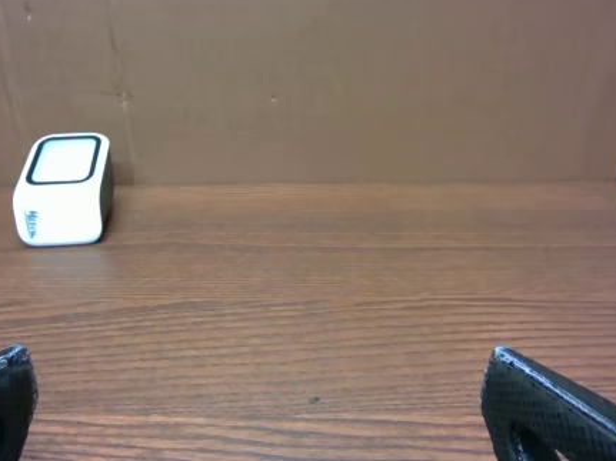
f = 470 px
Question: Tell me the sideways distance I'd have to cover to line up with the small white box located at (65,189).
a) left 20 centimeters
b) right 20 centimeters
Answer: a

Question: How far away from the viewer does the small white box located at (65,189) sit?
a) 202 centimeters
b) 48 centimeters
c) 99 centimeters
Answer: b

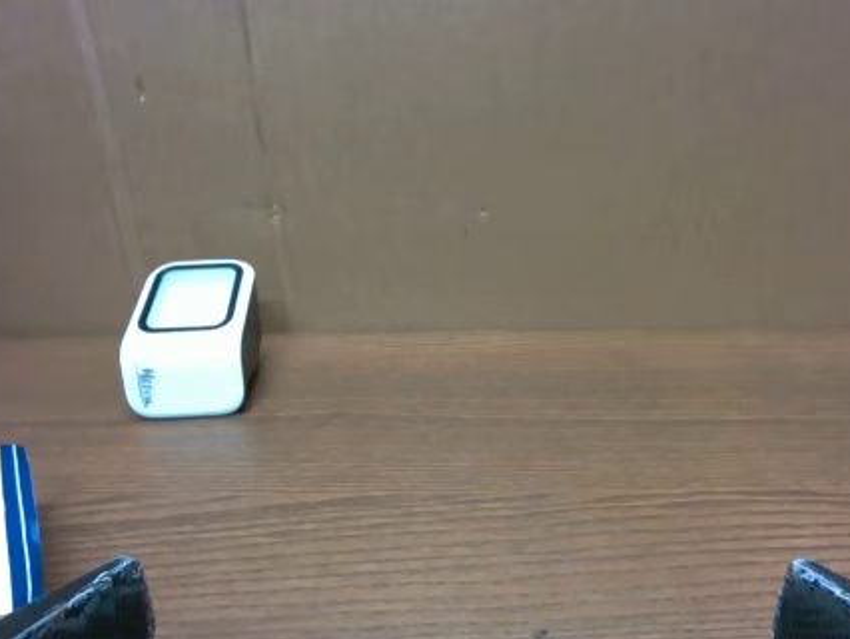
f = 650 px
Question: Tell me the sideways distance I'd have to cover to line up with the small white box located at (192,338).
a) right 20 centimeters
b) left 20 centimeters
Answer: b

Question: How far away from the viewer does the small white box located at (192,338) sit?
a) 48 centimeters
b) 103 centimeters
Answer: a

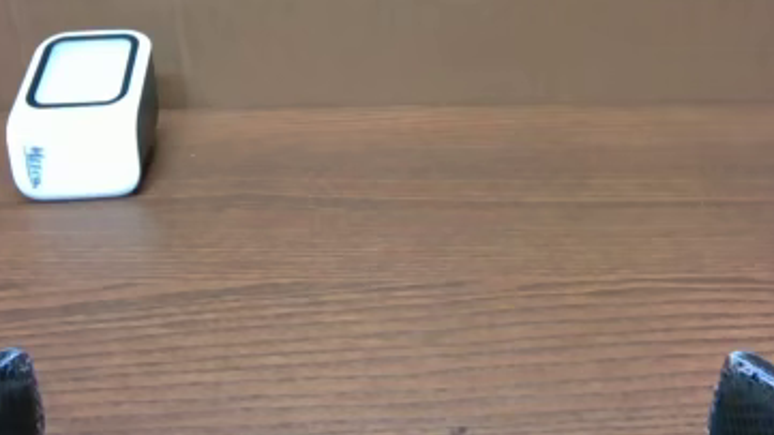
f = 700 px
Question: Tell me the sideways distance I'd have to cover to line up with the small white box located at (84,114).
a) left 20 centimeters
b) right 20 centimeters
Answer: a

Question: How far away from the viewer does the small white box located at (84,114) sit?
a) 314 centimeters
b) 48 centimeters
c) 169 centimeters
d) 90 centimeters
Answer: b

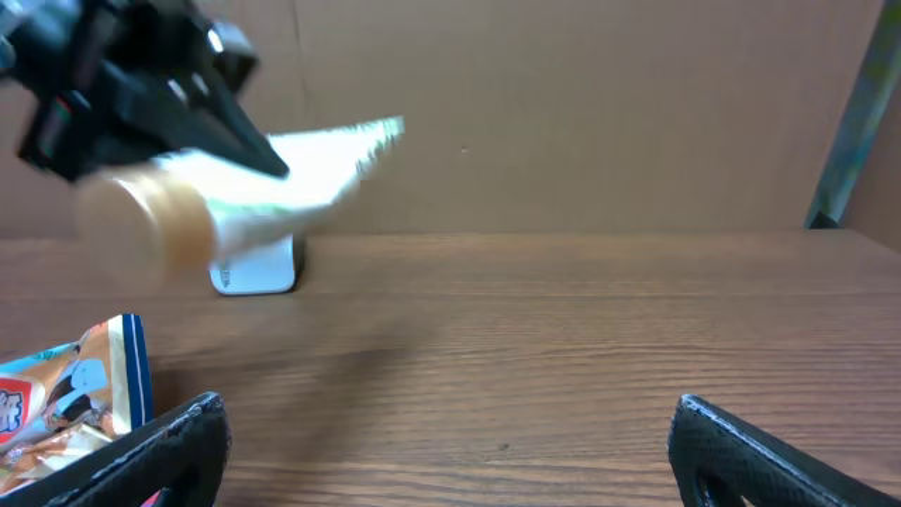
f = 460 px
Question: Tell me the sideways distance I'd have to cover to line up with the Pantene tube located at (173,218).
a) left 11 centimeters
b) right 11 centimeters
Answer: a

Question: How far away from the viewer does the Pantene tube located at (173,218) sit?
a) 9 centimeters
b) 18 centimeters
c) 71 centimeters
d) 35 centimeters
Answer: b

